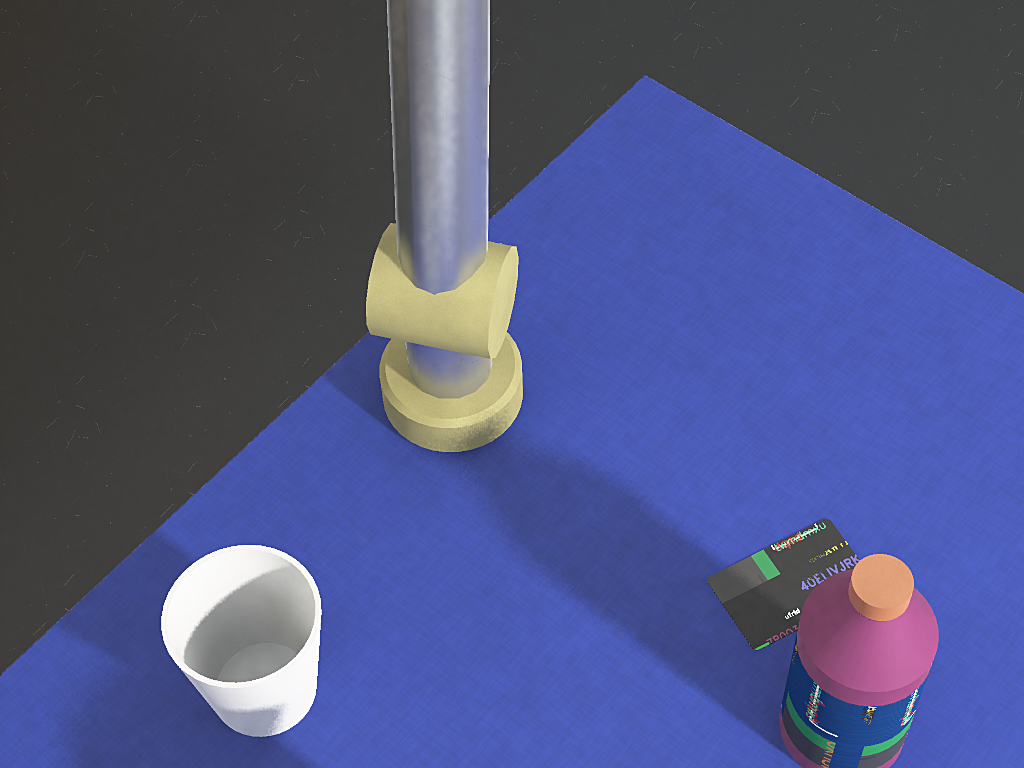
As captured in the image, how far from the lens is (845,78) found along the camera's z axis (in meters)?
2.458

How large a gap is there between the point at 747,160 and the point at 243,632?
1.578ft

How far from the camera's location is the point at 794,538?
1117 mm

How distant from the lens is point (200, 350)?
2238 millimetres

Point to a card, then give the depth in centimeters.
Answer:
(781, 581), 110.1 centimeters

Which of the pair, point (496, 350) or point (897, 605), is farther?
point (496, 350)

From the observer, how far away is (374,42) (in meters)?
2.518

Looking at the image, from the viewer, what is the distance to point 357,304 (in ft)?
7.449

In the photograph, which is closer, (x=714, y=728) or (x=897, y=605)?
(x=897, y=605)

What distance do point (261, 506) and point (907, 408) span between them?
0.403 meters

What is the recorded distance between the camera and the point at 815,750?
101.0cm

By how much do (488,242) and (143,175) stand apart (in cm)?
140.8

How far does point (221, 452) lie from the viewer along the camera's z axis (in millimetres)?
2156

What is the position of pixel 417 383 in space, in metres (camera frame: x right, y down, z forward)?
(-0.057, 0.000, 1.142)

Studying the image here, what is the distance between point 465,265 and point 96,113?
1.530m

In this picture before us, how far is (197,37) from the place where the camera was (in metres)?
2.532

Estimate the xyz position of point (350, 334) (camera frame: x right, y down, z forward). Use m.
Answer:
(-0.193, -0.059, 2.245)

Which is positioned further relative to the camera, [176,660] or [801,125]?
[801,125]

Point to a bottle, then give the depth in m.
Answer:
(858, 667), 0.931 m
